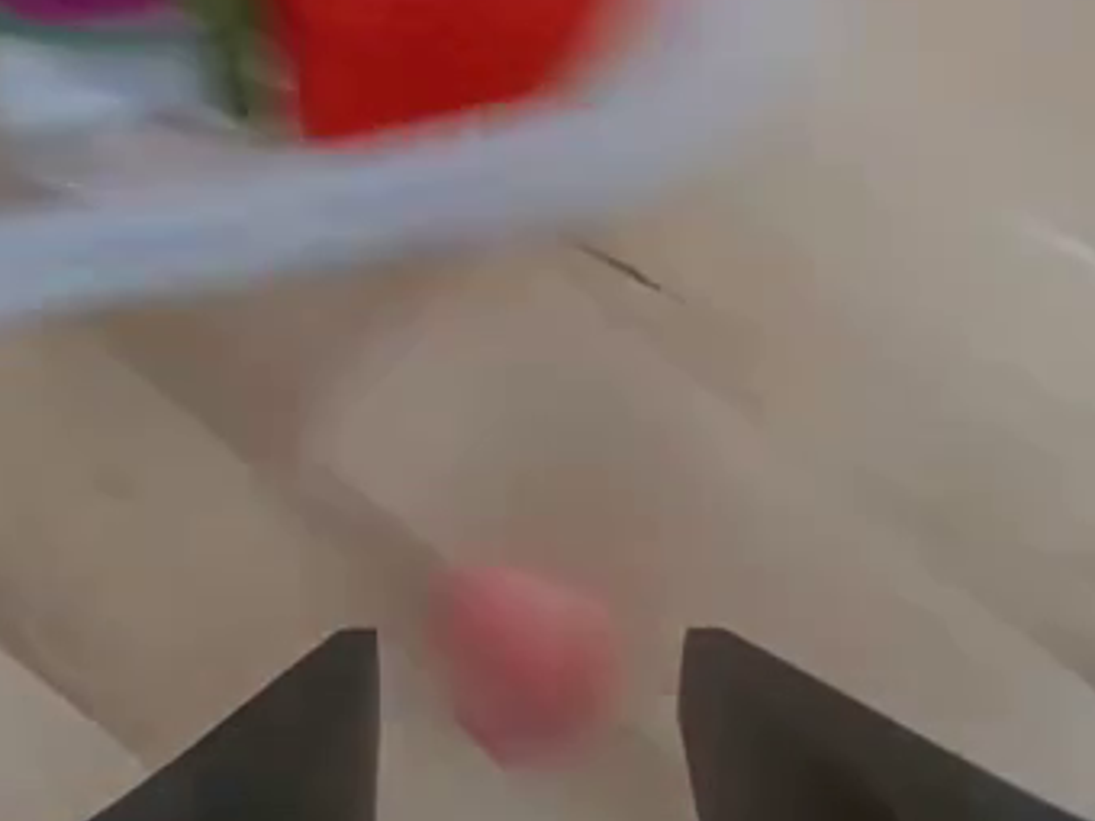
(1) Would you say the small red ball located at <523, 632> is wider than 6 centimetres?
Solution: No
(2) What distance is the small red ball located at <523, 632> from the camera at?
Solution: The depth is 0.148 metres.
